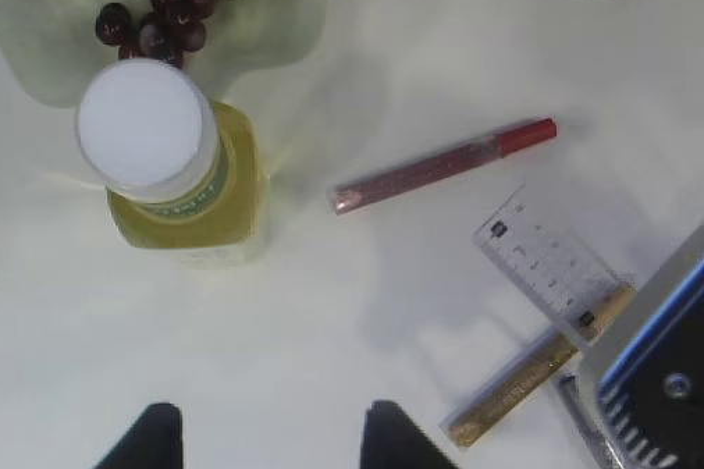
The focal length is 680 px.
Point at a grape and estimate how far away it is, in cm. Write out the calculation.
Pixel: (114, 20)
Endpoints: (96, 24), (131, 24)
Size in the image = 131 - 96 = 35 px
Actual size: about 1.9 cm
Distance = focal length * actual size / size in the image = 680 * 1.9 / 35 = 36.9 cm
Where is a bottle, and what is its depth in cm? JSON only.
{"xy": [173, 156], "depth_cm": 19.8}
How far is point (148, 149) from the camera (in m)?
0.198
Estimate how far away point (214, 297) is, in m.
0.398
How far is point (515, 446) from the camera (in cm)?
38.6
